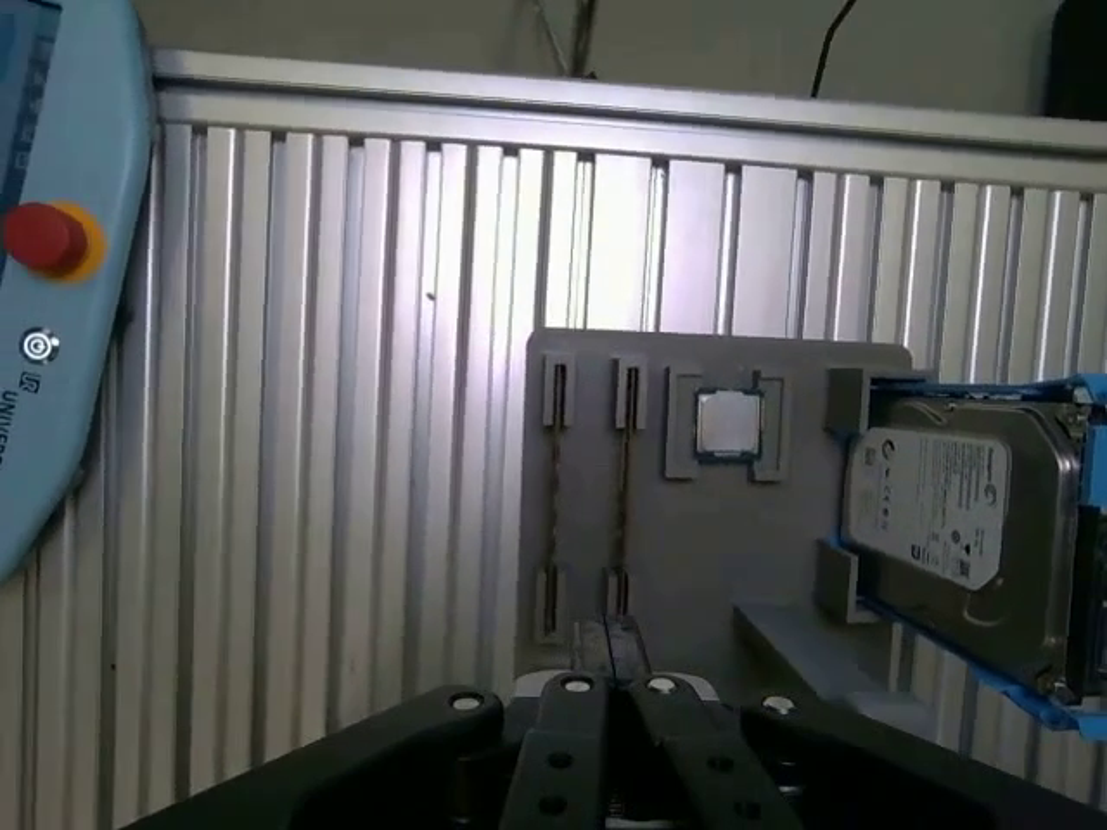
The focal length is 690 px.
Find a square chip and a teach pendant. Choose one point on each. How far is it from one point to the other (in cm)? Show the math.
Square chip: at (727, 424), depth ≈ 34.9 cm
Teach pendant: at (52, 260), depth ≈ 29.9 cm
Difference in the image plane ≈ 31.8 cm
Depth difference = 34.9 − 29.9 = 5.0 cm
Distance = √(difference in the image plane² + depth difference²) = √(31.8² + 5.0²) = 32.2 cm
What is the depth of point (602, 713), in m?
0.10
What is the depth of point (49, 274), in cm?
31.6
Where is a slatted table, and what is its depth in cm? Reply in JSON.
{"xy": [346, 433], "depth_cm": 36.0}
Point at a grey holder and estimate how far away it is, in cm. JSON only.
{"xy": [692, 519], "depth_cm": 36.3}
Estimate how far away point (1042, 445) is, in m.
0.23
